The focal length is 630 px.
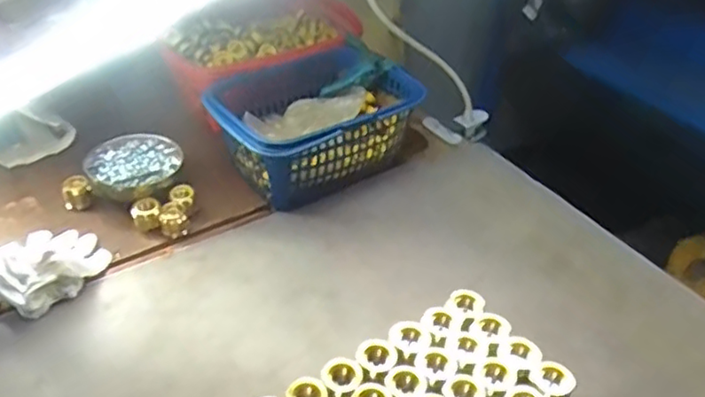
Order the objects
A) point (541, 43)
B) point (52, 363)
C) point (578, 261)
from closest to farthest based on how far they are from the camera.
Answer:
1. point (52, 363)
2. point (578, 261)
3. point (541, 43)

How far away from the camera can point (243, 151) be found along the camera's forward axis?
30.68 inches

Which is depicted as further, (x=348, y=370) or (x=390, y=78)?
(x=390, y=78)

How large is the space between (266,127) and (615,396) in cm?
47.4

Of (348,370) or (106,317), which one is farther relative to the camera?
(106,317)

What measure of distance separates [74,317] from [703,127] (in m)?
1.117

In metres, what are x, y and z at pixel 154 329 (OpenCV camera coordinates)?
(-0.188, 0.124, 0.601)

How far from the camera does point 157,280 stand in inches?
25.89

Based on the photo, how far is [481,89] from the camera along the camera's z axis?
1433 mm

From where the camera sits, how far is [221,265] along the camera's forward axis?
0.682 m

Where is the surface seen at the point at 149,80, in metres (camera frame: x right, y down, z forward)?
(-0.257, -0.150, 0.801)

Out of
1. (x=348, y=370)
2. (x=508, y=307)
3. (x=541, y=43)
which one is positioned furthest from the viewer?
(x=541, y=43)

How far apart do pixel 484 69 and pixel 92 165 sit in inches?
37.10

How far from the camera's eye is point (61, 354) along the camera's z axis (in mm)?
576

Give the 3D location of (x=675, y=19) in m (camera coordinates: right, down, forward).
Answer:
(0.608, -0.336, 1.199)

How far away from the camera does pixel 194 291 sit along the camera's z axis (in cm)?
64.7

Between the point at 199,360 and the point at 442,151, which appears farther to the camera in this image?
the point at 442,151

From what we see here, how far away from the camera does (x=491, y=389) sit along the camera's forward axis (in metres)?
0.493

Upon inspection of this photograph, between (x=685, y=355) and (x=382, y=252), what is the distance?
31.7cm

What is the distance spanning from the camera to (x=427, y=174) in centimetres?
82.0

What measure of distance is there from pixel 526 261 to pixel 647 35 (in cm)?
75.4

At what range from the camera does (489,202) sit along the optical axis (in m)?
0.770

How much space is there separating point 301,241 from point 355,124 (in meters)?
0.146
